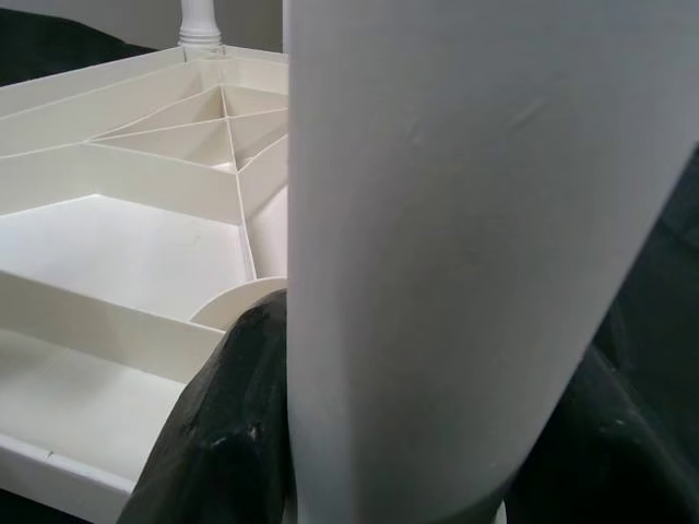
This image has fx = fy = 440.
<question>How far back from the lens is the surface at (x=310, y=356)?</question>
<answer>5.6 cm</answer>
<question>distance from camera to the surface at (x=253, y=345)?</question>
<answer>6.4 cm</answer>
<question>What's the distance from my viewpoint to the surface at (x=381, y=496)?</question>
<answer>5.8 cm</answer>
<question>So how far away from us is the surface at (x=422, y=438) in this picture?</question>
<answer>5.4 cm</answer>
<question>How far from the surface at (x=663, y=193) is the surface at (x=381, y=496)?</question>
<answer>5.3 cm</answer>
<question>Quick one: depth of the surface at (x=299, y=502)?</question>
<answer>6.5 cm</answer>
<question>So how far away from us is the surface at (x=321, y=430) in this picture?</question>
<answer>5.8 cm</answer>
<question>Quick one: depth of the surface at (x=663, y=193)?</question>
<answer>5.5 cm</answer>
